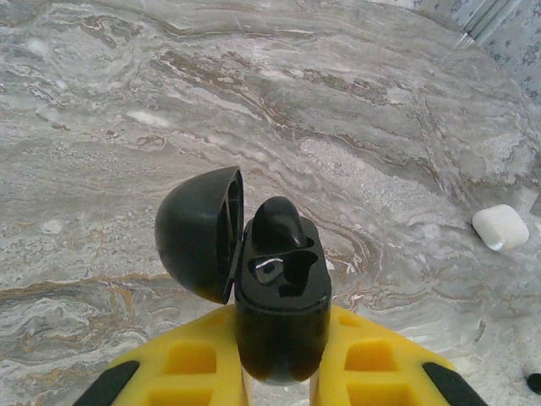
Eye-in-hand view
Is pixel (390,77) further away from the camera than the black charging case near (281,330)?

yes

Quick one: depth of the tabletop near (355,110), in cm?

approx. 38.1 cm

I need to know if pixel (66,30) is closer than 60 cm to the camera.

yes

